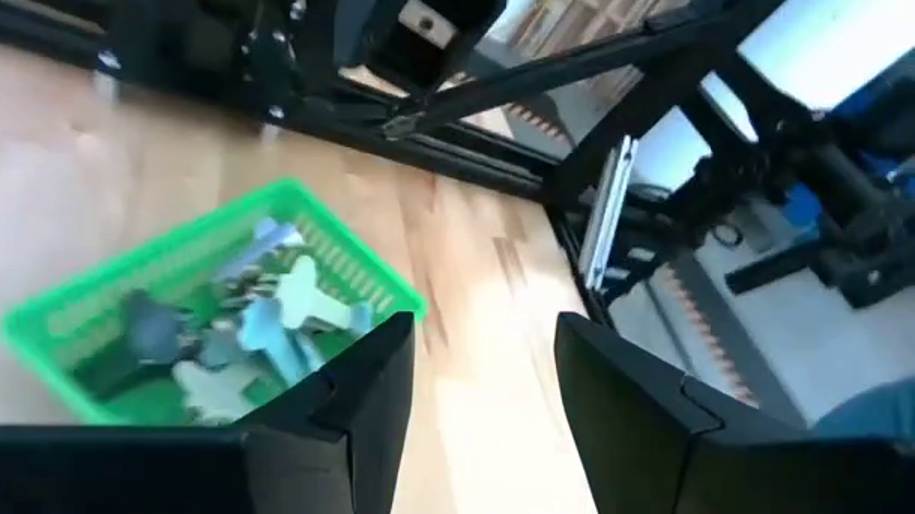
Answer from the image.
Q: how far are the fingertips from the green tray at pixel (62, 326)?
That's about 172 millimeters.
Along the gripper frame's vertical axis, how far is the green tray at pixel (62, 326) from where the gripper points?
Shift 36 millimeters down.
